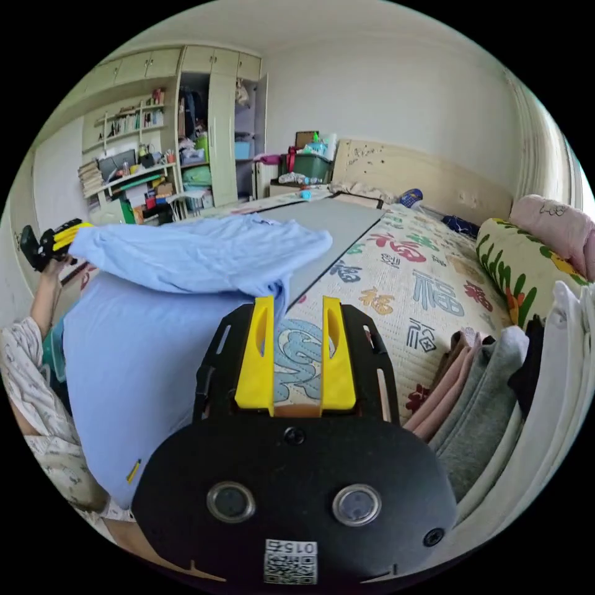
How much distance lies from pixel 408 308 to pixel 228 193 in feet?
9.270

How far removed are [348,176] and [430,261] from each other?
5.710 feet

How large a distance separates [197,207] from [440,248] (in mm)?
2717

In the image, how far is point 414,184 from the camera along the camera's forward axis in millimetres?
1295

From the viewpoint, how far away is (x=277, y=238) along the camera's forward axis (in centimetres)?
45.7

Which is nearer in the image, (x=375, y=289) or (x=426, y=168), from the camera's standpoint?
(x=375, y=289)

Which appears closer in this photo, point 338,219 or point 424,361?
point 424,361

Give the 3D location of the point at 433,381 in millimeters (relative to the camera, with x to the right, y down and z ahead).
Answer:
(199, 115, 193)

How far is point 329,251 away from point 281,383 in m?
0.344

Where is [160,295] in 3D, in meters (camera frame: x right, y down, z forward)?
(-0.259, -0.011, 0.276)

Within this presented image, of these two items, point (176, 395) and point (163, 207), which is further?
point (163, 207)

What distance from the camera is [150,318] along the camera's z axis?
237 mm

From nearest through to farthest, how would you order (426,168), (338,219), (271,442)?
(271,442)
(338,219)
(426,168)

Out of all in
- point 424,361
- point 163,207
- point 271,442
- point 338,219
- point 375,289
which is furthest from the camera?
point 163,207

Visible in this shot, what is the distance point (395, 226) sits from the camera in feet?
2.362

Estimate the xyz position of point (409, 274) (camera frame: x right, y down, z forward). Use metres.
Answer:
(0.290, -0.068, 0.392)

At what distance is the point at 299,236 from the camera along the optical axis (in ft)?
1.537

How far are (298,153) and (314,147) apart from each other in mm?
194

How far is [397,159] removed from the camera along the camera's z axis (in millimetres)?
1270

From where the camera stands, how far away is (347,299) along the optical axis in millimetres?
310

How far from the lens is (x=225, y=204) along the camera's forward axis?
7.559ft

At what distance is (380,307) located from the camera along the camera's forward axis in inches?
11.82

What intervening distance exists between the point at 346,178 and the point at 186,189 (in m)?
2.044
